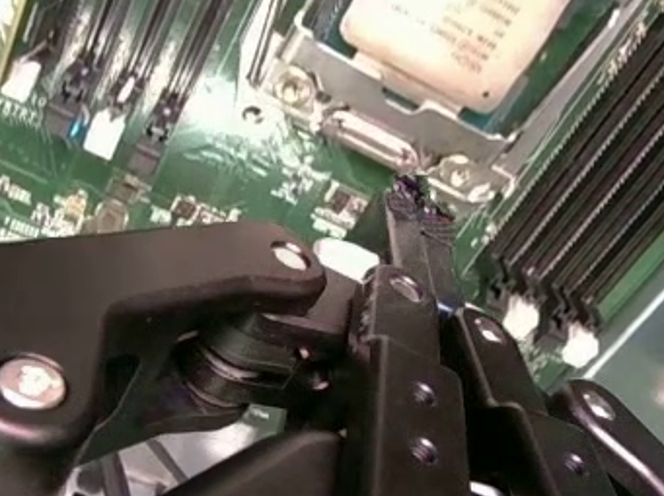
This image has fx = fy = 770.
> Which is nearer in depth, the point at (147, 253) or the cpu cover at (367, 113)? Tell me briefly.
The point at (147, 253) sits closer.
> Find out if the point at (553, 53) is farther than 0.3 m from the camera
No.
> camera distance: the point at (612, 133) less than the point at (497, 384)?
No.
> What is the distance between the camera and the point at (571, 281)? Answer in metres. Tell me briefly.
Maybe 0.211 m.
